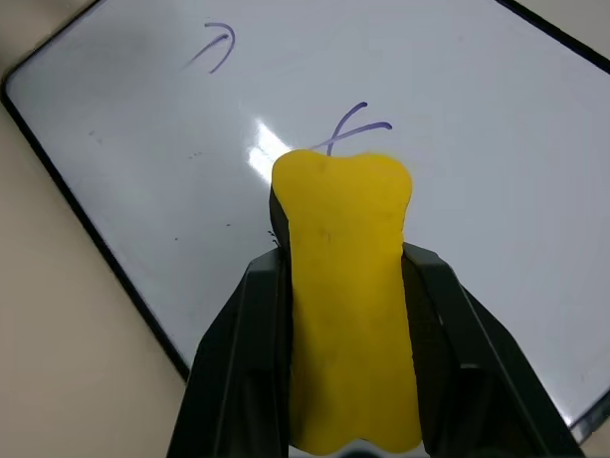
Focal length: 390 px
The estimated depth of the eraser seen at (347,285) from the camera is 8.4cm.
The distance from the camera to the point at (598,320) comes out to 14.0cm.
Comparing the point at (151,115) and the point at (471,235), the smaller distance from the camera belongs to the point at (471,235).
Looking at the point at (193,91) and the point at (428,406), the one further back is the point at (193,91).
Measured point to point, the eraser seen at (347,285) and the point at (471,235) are 8.7cm apart.
